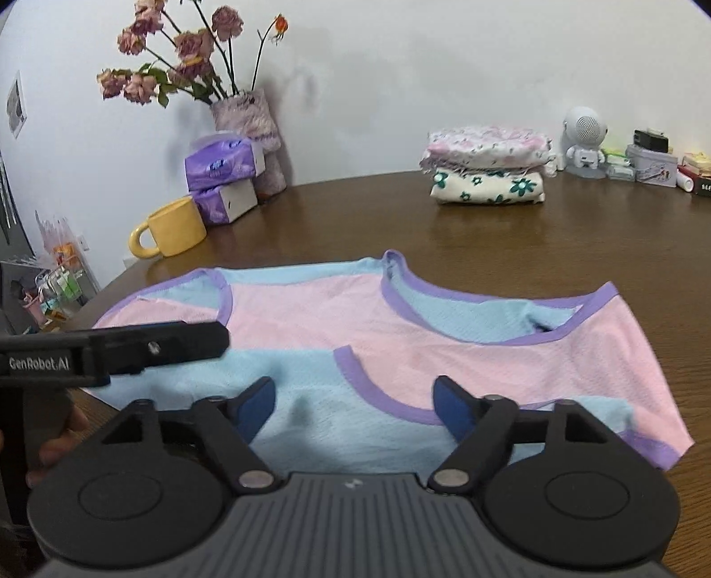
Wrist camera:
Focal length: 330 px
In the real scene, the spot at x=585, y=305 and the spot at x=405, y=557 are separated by 8 inches, point to point.
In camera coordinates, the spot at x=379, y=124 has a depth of 25 inches.
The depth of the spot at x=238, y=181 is 23 inches.
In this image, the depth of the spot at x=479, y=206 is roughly 16 inches.
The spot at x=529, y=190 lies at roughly 15 inches from the camera.
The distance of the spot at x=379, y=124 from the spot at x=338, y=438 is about 25 inches.
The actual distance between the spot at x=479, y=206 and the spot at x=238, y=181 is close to 17 inches.
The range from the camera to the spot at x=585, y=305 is 7 inches.
